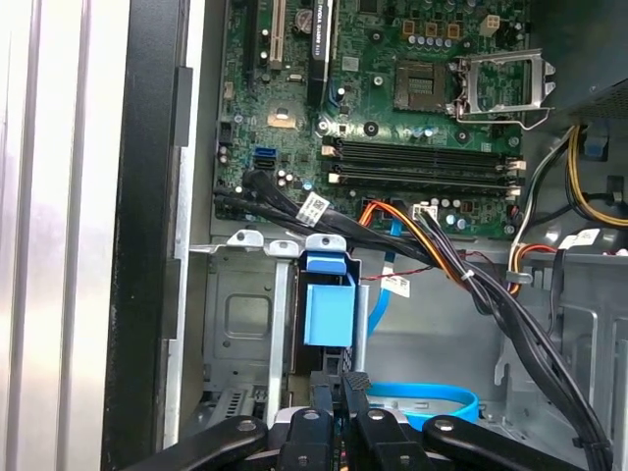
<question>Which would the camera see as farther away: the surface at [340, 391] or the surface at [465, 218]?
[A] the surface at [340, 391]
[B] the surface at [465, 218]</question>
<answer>B</answer>
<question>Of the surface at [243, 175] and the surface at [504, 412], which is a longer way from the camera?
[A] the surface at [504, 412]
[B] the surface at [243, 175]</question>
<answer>A</answer>
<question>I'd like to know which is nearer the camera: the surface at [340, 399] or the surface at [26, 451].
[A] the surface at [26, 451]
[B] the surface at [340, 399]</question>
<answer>B</answer>
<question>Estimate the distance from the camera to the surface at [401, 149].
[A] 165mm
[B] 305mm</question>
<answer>B</answer>
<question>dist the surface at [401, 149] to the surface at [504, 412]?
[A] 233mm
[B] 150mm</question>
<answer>A</answer>
